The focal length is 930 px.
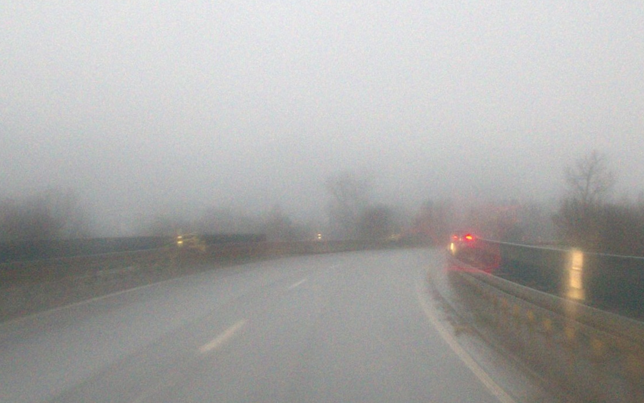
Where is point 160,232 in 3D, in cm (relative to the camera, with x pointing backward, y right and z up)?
(-3061, -530, -97)

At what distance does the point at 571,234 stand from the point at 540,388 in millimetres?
2071

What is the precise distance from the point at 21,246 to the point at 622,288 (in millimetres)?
13070

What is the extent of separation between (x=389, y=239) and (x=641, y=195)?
223 ft

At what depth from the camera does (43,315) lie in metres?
15.5

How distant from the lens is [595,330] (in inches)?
398

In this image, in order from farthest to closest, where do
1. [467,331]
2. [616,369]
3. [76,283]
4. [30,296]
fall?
[76,283] → [30,296] → [467,331] → [616,369]

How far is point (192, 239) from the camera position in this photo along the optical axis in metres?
30.8

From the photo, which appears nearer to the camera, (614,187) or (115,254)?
(614,187)

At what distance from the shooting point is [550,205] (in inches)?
413

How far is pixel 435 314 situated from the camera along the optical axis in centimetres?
1727

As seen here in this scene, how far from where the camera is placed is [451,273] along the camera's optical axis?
28.8 m

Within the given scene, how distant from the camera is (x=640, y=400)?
26.2ft

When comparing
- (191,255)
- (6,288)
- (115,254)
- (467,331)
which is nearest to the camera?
(467,331)

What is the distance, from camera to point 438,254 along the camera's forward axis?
2912 centimetres

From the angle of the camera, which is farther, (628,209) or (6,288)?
(6,288)

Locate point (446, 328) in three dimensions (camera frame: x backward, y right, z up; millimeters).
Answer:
(-14793, 1978, -1916)

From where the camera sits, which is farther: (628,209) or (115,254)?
(115,254)

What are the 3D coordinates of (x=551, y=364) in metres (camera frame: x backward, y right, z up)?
(-10.31, 2.55, -1.73)

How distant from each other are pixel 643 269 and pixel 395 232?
217 feet

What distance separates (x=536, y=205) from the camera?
10512 mm

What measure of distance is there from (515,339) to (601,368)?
3.17 ft

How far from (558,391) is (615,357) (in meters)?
1.81
